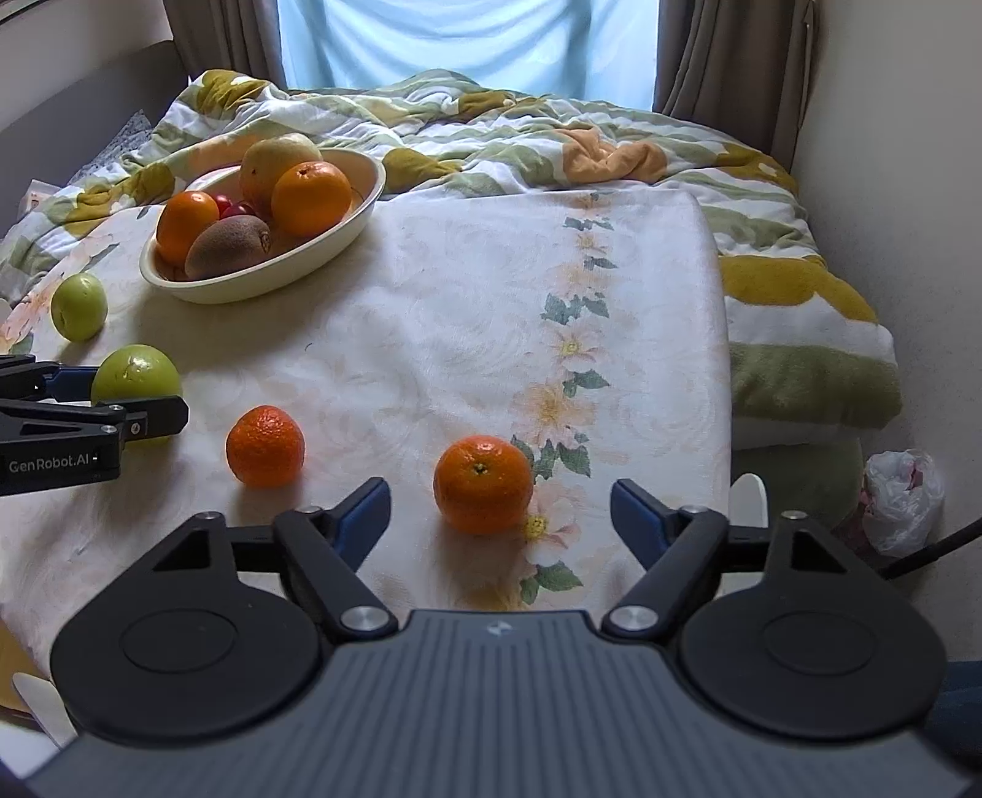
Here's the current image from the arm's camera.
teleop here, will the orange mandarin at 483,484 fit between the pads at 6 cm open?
Yep.
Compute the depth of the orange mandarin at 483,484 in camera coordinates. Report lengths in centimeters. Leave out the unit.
15.3
